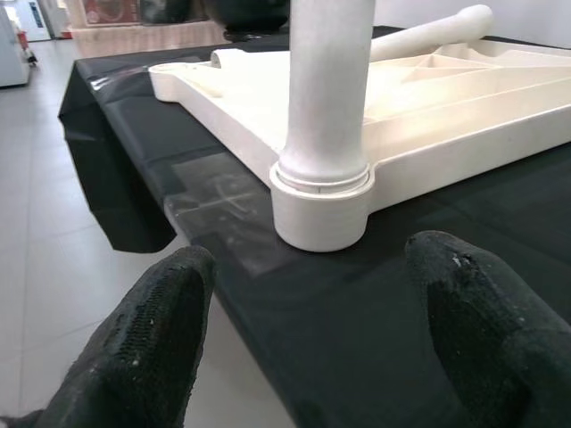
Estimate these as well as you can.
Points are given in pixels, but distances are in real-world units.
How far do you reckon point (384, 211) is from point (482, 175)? ~101 mm
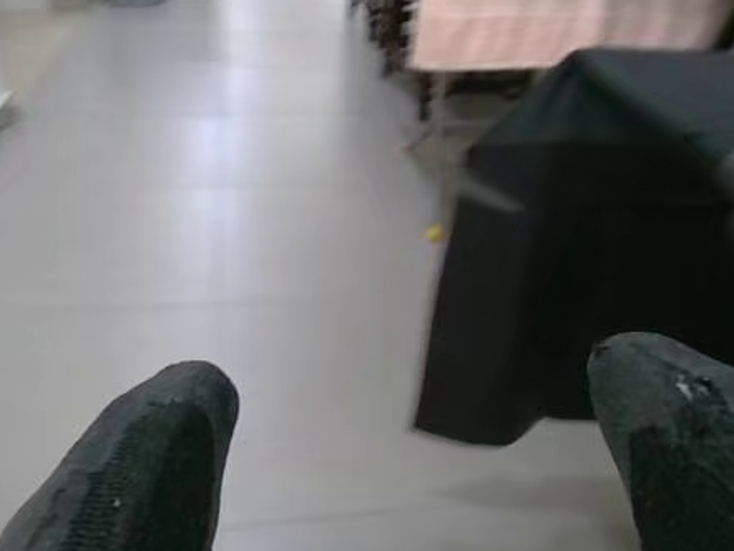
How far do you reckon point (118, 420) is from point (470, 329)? ~626 mm
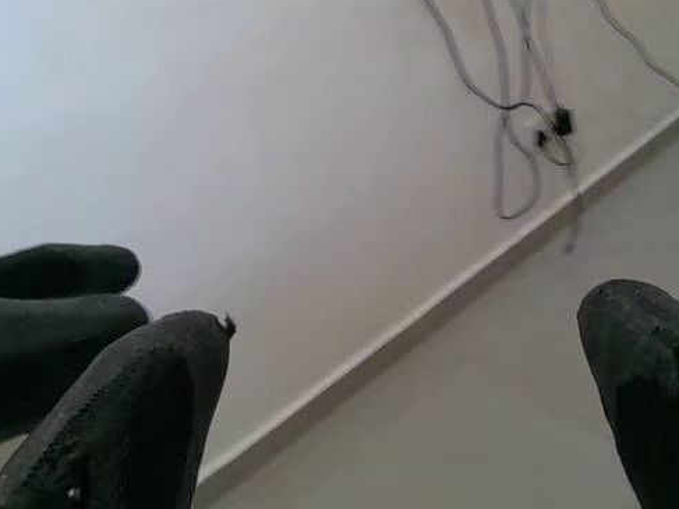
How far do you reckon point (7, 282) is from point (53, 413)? ~124 mm
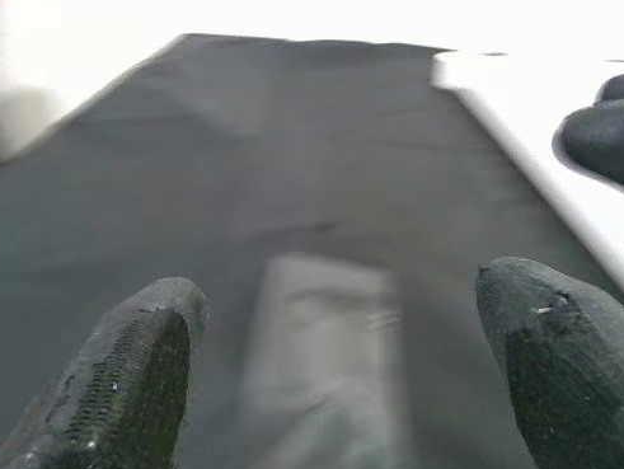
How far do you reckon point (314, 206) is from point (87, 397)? ~286 mm
